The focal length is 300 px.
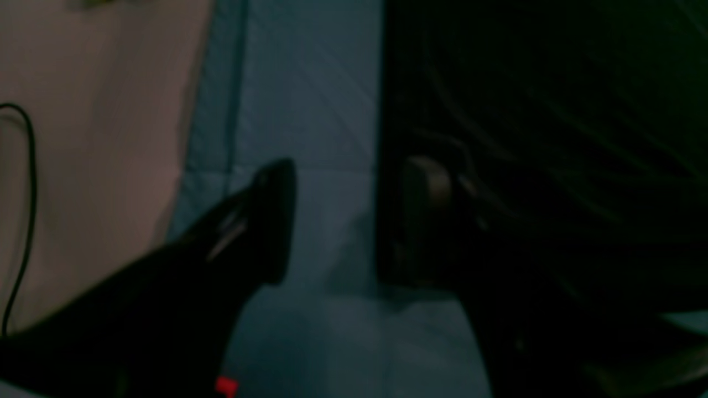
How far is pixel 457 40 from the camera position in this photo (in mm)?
232

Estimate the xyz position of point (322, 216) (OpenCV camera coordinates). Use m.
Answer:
(-0.025, 0.010, 0.201)

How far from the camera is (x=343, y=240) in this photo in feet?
0.654

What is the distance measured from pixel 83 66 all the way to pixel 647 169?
415mm

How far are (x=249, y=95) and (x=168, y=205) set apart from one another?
0.091 meters

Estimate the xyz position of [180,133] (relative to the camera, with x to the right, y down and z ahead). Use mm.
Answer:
(-122, -47, 204)

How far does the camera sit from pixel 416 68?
0.739ft

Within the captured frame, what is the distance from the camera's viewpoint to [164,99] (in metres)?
0.207

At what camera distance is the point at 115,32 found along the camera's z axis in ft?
0.700

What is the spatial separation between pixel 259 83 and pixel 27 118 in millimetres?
156

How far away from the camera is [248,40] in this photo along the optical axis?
219 mm

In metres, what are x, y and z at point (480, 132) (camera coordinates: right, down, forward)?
(0.088, -0.051, 0.218)

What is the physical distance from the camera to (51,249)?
0.605ft

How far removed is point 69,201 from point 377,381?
0.227m

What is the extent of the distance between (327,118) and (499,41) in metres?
0.150

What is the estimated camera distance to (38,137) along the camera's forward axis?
0.644 ft

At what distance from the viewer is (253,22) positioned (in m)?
0.222

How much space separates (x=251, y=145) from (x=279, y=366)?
14.3 cm
